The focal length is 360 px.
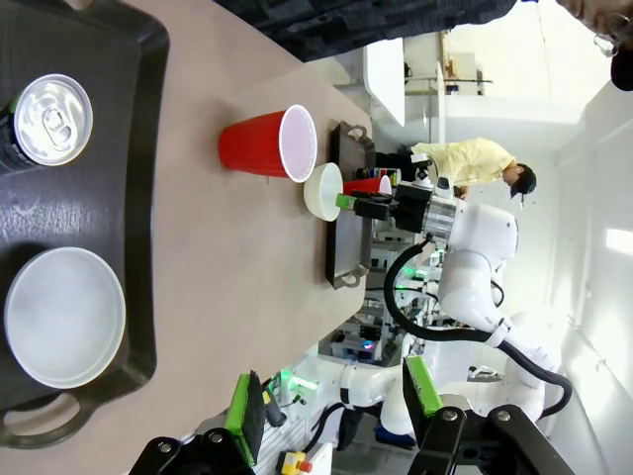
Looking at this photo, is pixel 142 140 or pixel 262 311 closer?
pixel 142 140

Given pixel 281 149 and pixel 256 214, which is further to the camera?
pixel 256 214

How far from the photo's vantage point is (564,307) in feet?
11.160

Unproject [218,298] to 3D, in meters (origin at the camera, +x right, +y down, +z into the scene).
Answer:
(-0.136, 0.077, 0.481)

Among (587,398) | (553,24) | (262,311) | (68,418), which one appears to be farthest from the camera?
(553,24)

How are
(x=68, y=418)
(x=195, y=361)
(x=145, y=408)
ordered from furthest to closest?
(x=195, y=361) > (x=145, y=408) > (x=68, y=418)

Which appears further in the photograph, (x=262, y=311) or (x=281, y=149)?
(x=262, y=311)

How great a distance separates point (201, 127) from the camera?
421 millimetres

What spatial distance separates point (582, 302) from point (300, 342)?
364.2 centimetres

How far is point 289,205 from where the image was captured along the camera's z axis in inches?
25.38

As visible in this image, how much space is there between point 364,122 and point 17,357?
983 mm

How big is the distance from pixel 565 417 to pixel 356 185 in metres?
3.759

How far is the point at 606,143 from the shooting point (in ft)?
8.677

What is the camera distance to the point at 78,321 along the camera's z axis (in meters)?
0.272

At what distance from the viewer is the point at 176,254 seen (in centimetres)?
40.4

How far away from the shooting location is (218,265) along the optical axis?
1.571 ft

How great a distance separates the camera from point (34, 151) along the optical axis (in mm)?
144

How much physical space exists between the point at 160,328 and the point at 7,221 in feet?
0.725

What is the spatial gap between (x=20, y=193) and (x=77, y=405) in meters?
0.201

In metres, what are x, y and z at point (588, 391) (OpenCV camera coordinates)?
(2.580, 1.404, 2.479)

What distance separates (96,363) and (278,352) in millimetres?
425

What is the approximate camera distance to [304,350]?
74.8 centimetres

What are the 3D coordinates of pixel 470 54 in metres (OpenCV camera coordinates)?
(1.975, -2.409, 3.874)
